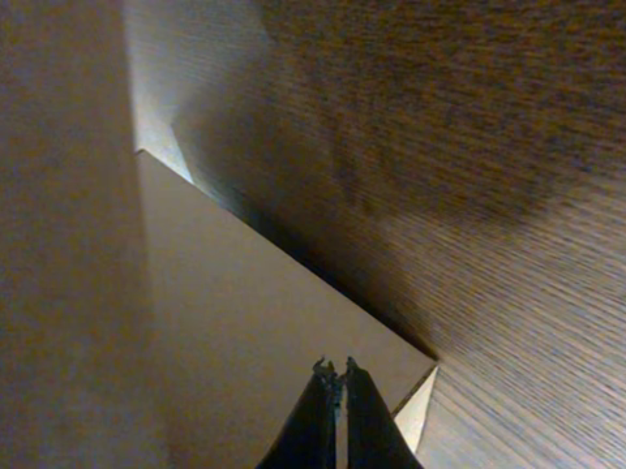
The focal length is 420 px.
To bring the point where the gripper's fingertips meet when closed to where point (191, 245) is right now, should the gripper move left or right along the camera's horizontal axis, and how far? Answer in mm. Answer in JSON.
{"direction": "left", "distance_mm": 54}

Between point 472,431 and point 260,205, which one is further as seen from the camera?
point 260,205

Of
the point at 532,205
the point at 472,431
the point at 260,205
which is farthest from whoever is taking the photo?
the point at 260,205

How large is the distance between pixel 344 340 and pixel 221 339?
41 millimetres

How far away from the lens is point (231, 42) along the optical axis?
0.136 meters

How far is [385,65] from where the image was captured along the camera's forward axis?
8.9 cm

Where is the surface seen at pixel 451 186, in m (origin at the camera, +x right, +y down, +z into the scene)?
(0.031, -0.011, 0.093)

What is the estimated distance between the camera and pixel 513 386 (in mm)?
114

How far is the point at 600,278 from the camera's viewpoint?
0.074 metres

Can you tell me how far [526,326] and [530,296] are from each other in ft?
0.033

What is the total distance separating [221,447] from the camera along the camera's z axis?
0.119 metres

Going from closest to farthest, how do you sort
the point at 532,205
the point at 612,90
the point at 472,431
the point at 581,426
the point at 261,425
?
the point at 612,90, the point at 532,205, the point at 581,426, the point at 261,425, the point at 472,431

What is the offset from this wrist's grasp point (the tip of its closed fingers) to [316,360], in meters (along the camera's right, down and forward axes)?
(-0.005, 0.005, 0.041)

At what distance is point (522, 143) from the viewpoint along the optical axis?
73 mm

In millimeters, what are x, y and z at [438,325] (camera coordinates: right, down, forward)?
(39, 28, 128)

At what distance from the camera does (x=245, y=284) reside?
6.19 inches

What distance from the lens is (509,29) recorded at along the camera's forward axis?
6.4cm

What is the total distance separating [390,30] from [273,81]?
0.054 meters

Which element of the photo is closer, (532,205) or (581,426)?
(532,205)

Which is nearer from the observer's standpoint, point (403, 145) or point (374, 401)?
point (374, 401)

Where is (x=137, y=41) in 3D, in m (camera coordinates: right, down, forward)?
(-0.084, -0.093, 0.208)

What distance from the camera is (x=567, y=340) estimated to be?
0.291 ft

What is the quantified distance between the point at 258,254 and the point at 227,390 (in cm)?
5.5

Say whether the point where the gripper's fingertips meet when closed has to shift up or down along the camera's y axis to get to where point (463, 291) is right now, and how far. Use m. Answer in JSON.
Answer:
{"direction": "up", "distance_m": 0.020}

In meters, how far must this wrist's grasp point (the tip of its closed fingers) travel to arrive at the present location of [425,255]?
0.042
